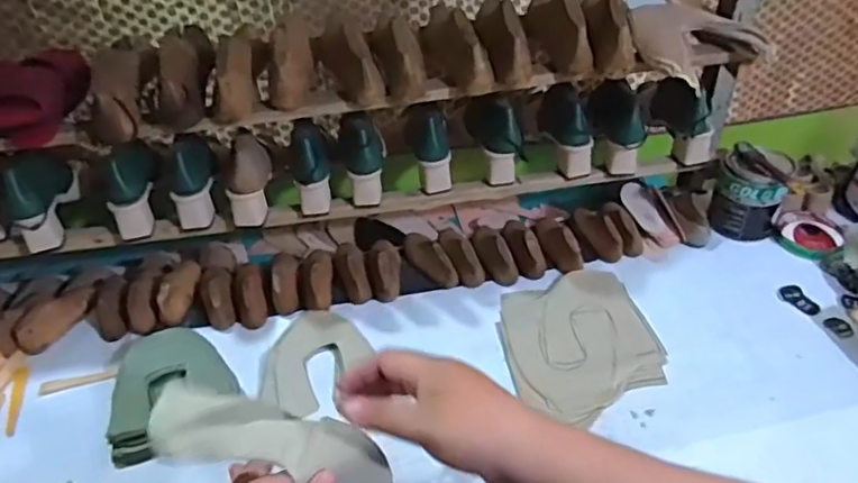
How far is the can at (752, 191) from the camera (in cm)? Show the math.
Edge pixels: (764, 148), (733, 240)
True span ~ 16.2 cm
Span in pixels = sqrt((764 - 733)**2 + (240 - 148)**2) = 97 px
Focal length ~ 630 px
Distance = focal length * true span / span in pixels = 630 * 16.2 / 97 = 105.2 cm
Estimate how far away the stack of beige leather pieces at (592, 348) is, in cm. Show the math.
Edge pixels: (513, 383), (657, 335)
True span ~ 22.4 cm
Span in pixels = sqrt((657 - 513)**2 + (383 - 335)**2) = 152 px
Distance = focal length * true span / span in pixels = 630 * 22.4 / 152 = 92.8 cm
